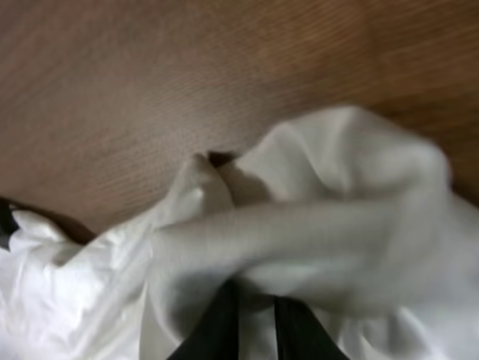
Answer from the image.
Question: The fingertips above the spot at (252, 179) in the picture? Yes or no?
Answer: no

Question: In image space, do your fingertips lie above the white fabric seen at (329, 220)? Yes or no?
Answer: no

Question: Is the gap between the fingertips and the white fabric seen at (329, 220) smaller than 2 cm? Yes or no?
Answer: no

